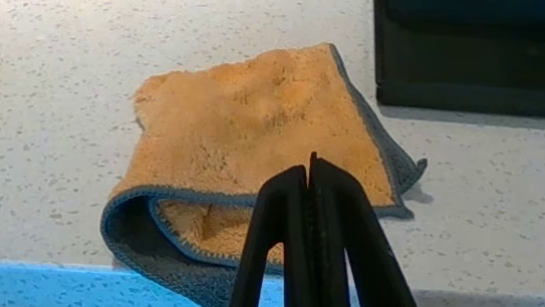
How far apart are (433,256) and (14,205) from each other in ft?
0.679

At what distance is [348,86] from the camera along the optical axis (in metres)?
0.383

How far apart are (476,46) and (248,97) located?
0.174 m

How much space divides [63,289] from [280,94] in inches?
6.28

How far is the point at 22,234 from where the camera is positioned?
1.001ft

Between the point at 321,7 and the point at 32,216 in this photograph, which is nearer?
the point at 32,216

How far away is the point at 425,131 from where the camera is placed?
374mm

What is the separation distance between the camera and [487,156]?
36.0cm

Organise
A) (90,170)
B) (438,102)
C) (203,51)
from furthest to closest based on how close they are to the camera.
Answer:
(203,51) → (438,102) → (90,170)

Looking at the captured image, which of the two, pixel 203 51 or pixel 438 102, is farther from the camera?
pixel 203 51

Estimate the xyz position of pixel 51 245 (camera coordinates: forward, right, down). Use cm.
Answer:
(30.0, -10.5, 4.4)

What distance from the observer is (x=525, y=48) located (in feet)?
1.442

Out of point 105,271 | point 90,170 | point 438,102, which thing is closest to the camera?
point 105,271

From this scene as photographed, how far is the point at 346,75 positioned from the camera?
391 millimetres

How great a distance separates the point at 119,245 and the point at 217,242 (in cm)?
4.3

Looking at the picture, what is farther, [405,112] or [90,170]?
[405,112]

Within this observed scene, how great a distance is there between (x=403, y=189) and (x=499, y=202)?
50mm

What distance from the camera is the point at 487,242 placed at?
0.309 meters

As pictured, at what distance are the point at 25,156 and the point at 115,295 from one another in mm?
104

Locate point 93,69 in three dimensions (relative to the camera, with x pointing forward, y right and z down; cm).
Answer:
(41.2, -11.4, -5.2)

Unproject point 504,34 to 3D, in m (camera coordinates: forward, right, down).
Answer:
(0.452, 0.158, -0.080)

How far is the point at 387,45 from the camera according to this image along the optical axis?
1.418 feet

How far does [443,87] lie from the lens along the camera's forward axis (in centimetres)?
37.5
